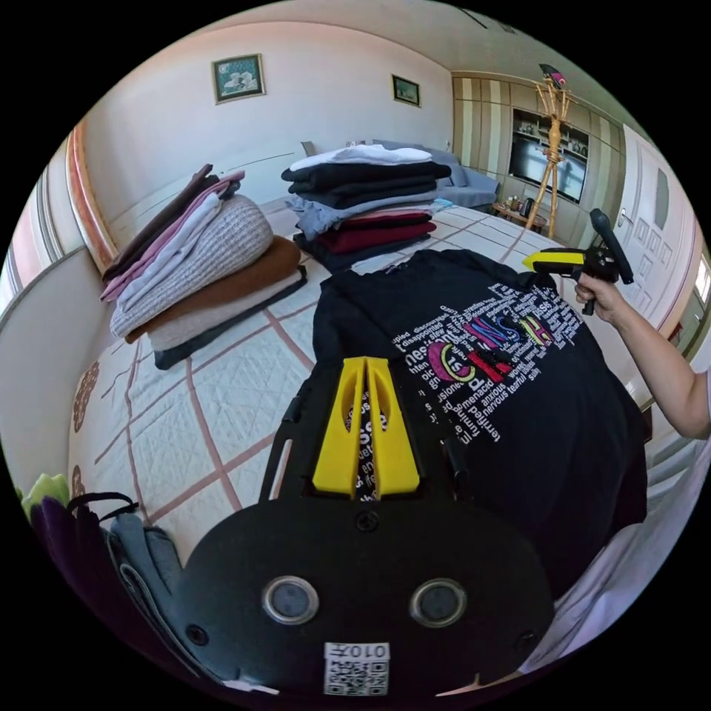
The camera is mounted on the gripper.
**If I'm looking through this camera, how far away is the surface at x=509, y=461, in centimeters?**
18.8 cm

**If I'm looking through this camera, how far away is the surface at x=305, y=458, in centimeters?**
6.9 cm

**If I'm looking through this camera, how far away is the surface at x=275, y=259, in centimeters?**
36.2 cm

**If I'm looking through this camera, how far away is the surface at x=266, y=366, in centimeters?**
31.9 cm

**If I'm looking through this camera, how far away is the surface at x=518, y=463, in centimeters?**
18.4 cm

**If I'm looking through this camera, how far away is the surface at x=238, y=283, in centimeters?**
33.4 cm

